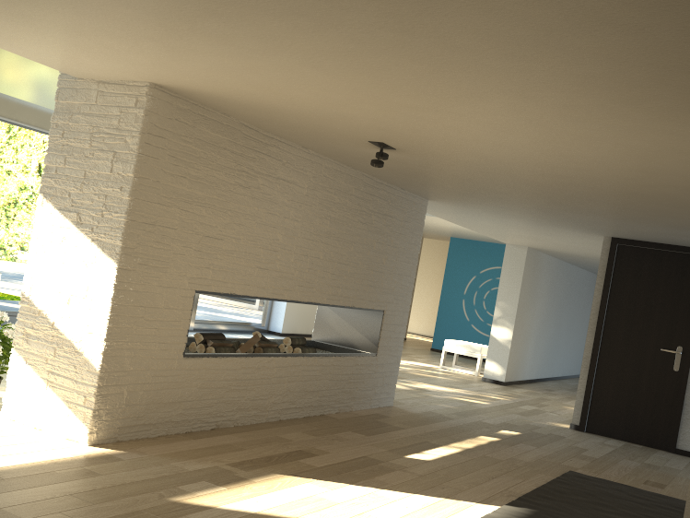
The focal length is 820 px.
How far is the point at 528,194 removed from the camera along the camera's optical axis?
609 cm

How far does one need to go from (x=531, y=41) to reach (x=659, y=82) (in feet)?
1.71

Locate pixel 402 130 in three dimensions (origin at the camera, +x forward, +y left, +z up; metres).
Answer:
(4.46, -0.31, 0.70)

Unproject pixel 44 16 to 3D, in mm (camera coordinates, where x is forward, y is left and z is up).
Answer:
(3412, 1221, 987)

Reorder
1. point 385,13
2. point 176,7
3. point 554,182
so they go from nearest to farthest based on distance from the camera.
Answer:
point 385,13 < point 176,7 < point 554,182

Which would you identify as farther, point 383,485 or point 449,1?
point 383,485

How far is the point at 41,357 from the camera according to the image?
15.0 feet

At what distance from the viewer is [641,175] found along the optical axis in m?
4.50

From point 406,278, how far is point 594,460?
2.27 meters

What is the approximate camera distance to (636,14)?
2209 millimetres

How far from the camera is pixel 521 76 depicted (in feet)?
9.87

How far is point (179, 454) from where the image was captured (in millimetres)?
4484

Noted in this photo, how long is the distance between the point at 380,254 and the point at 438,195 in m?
0.77

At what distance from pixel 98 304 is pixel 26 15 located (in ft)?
5.16

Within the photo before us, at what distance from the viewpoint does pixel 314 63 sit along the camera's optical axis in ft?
11.0

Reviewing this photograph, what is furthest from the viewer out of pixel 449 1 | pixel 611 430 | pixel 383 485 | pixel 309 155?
pixel 611 430

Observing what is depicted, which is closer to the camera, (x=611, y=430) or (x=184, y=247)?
(x=184, y=247)

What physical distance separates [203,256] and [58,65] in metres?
1.32

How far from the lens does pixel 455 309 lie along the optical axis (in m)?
15.3

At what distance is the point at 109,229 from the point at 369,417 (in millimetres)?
3119

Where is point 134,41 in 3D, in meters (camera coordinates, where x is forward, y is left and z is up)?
(3.56, 0.90, 0.93)

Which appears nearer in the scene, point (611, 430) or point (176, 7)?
point (176, 7)

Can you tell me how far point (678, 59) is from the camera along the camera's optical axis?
250 cm
